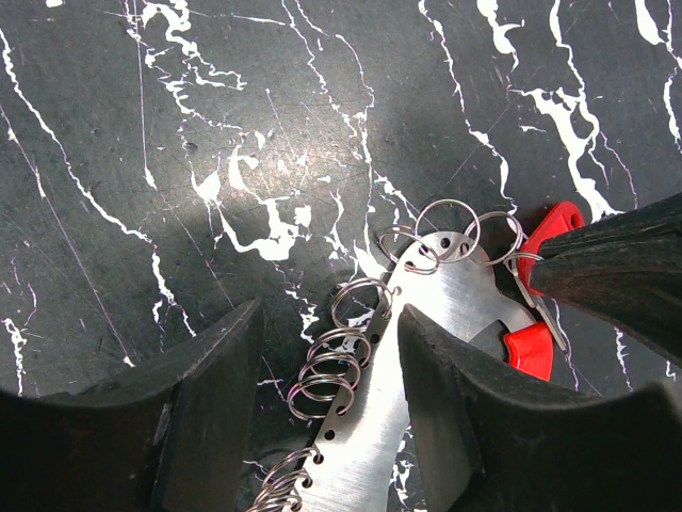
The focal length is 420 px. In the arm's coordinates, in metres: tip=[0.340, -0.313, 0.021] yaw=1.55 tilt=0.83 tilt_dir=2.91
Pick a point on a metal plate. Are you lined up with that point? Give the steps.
Metal plate: at (460, 296)
Spot straight below the gripper: (324, 308)
Error right in the image ≈ 0.055 m
Error up in the image ≈ 0.003 m
Image right, in the arm's axes = (cos(yaw), sin(yaw)) = (cos(1.55), sin(1.55)) = (0.021, 1.000)
Image up, in the arm's axes = (-sin(yaw), cos(yaw)) = (-1.000, 0.021)
Move = error right · image right + error up · image up = 0.055 · (0.021, 1.000) + 0.003 · (-1.000, 0.021) = (-0.002, 0.055) m
Goal = tip + move = (0.340, -0.313) + (-0.002, 0.055) = (0.338, -0.258) m
Distance to move = √((-0.002)² + 0.055²) = 0.055 m
Lined up (within 0.02 m)? 0.055 ≥ 0.02, so no
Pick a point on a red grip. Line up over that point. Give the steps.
Red grip: at (529, 346)
Spot straight below the gripper: (324, 308)
Error right in the image ≈ 0.085 m
Error up in the image ≈ -0.018 m
Image right, in the arm's axes = (cos(yaw), sin(yaw)) = (cos(1.55), sin(1.55)) = (0.021, 1.000)
Image up, in the arm's axes = (-sin(yaw), cos(yaw)) = (-1.000, 0.021)
Move = error right · image right + error up · image up = 0.085 · (0.021, 1.000) + (-0.018) · (-1.000, 0.021) = (0.020, 0.085) m
Goal = tip + move = (0.340, -0.313) + (0.020, 0.085) = (0.360, -0.228) m
Distance to move = √(0.020² + 0.085²) = 0.087 m
Lined up to begin with (within 0.02 m)? 0.087 ≥ 0.02, so no
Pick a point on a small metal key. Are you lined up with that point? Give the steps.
Small metal key: at (536, 303)
Spot straight below the gripper: (324, 308)
Error right in the image ≈ 0.091 m
Error up in the image ≈ -0.001 m
Image right, in the arm's axes = (cos(yaw), sin(yaw)) = (cos(1.55), sin(1.55)) = (0.021, 1.000)
Image up, in the arm's axes = (-sin(yaw), cos(yaw)) = (-1.000, 0.021)
Move = error right · image right + error up · image up = 0.091 · (0.021, 1.000) + (-0.001) · (-1.000, 0.021) = (0.003, 0.091) m
Goal = tip + move = (0.340, -0.313) + (0.003, 0.091) = (0.343, -0.222) m
Distance to move = √(0.003² + 0.091²) = 0.091 m
Lined up (within 0.02 m)? 0.091 ≥ 0.02, so no
